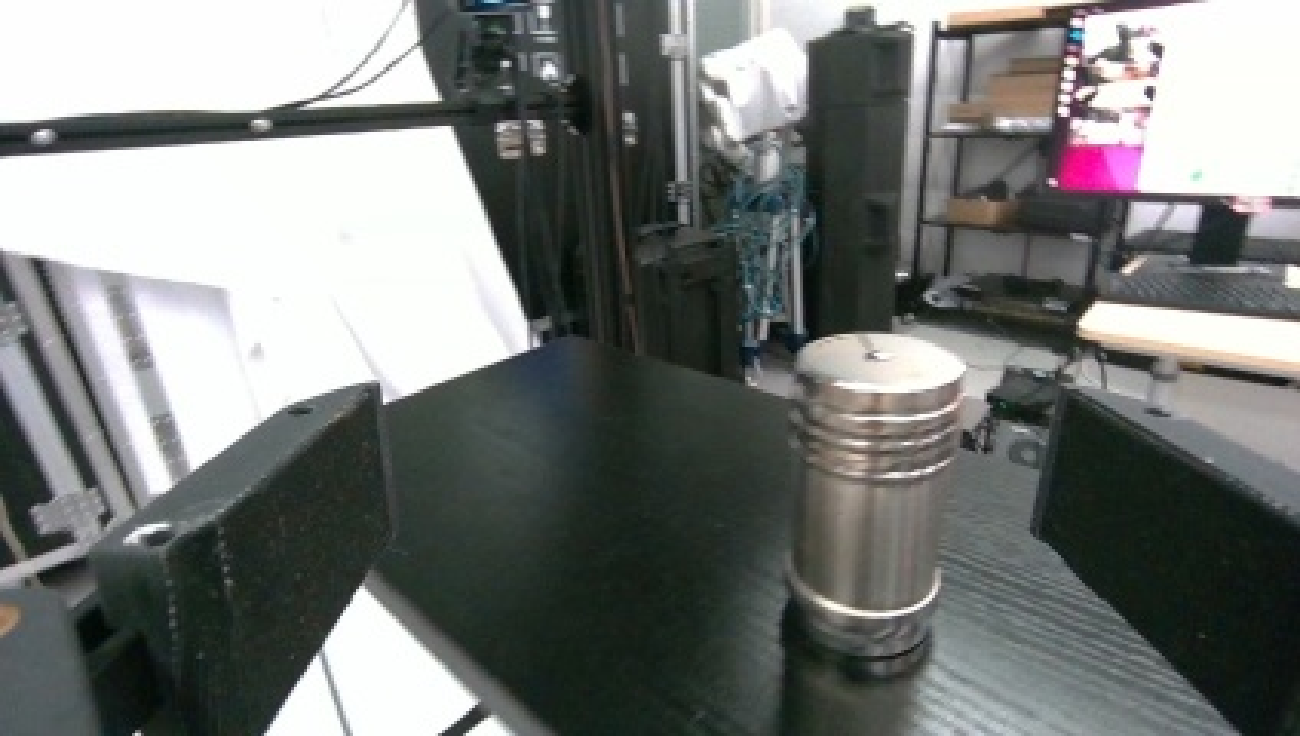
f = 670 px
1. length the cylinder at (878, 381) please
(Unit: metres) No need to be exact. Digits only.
0.09
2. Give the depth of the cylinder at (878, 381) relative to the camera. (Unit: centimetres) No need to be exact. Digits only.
16
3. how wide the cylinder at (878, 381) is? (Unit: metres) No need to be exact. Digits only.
0.03
